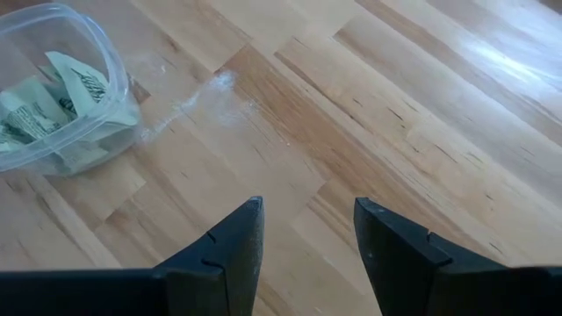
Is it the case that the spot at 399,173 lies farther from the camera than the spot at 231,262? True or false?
True.
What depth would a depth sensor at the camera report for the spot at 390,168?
19.8 cm.
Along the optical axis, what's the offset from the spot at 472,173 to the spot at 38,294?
-16.3 cm.
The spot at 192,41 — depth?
22.5 cm.
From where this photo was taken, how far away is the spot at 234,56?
22.2 cm.
